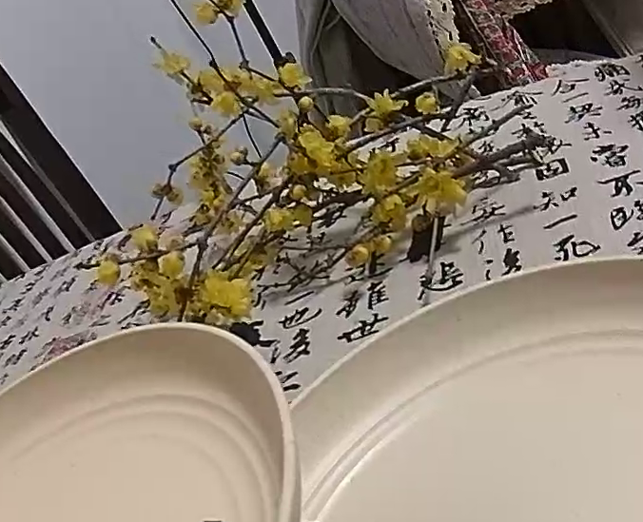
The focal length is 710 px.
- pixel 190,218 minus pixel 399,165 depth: 0.18 m
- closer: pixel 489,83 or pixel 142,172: pixel 489,83
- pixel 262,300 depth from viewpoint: 0.37 m
